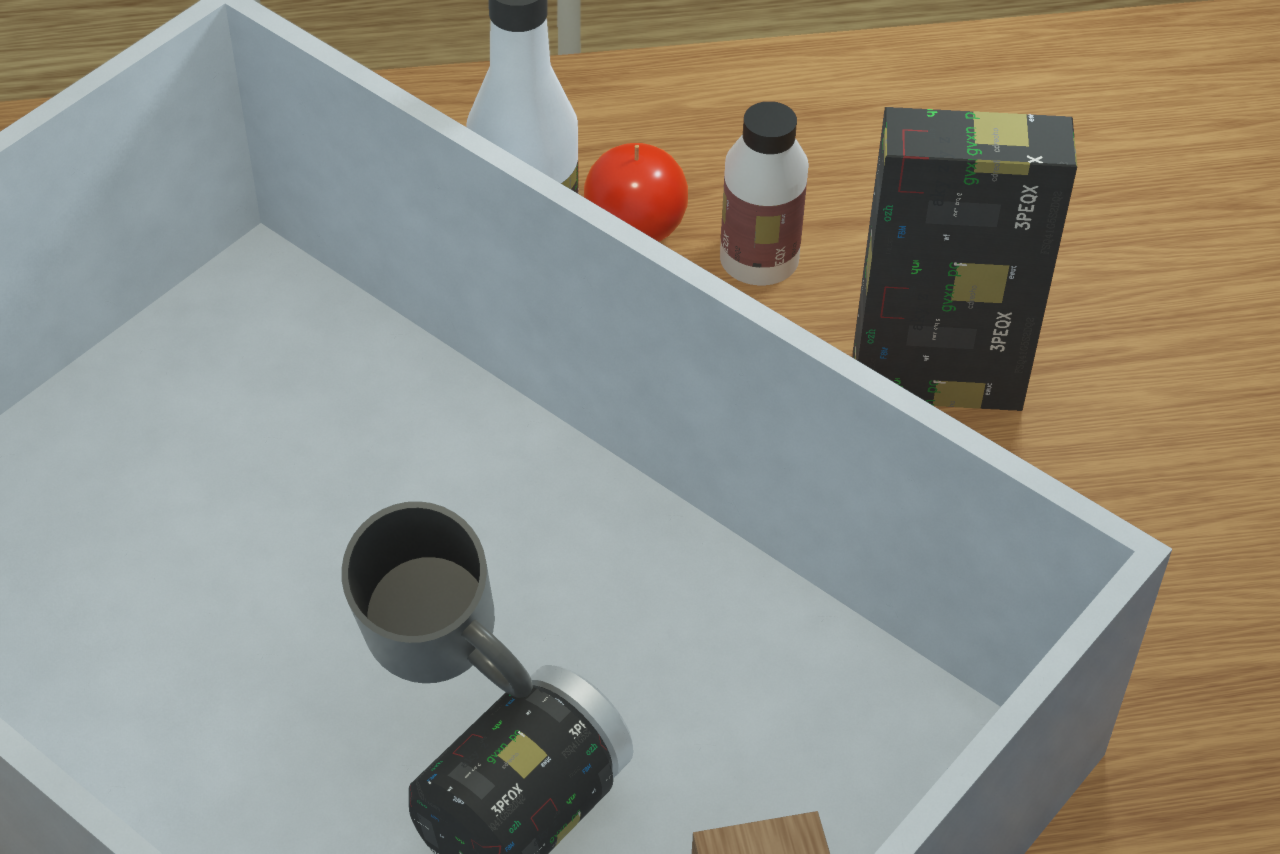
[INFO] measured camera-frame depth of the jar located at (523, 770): 101.2 cm
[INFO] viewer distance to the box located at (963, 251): 115.4 cm
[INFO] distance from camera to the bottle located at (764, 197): 125.4 cm
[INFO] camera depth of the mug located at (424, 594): 108.4 cm
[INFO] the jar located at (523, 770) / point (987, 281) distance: 36.9 cm
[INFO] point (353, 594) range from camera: 100.7 cm
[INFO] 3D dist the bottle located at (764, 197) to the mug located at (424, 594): 32.4 cm
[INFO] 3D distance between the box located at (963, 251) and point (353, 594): 37.3 cm
